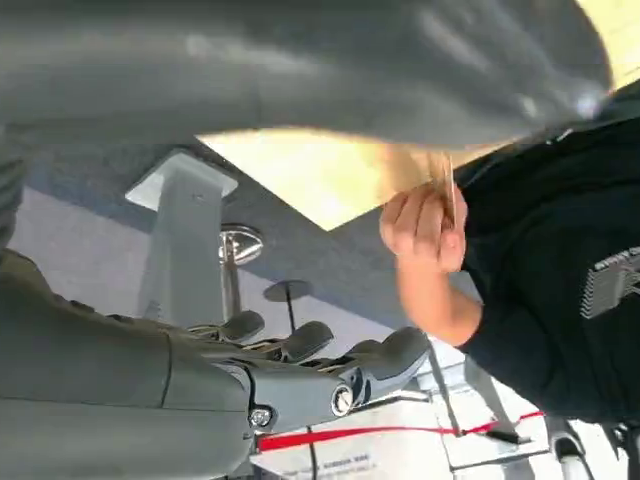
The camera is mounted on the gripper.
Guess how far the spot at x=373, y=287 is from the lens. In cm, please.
282.0 centimetres

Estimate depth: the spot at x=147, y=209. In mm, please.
1712 millimetres

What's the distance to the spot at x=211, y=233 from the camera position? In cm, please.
146.4 centimetres

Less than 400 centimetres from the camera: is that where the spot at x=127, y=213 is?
yep

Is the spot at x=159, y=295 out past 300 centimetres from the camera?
nope

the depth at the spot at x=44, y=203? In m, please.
1.554 metres

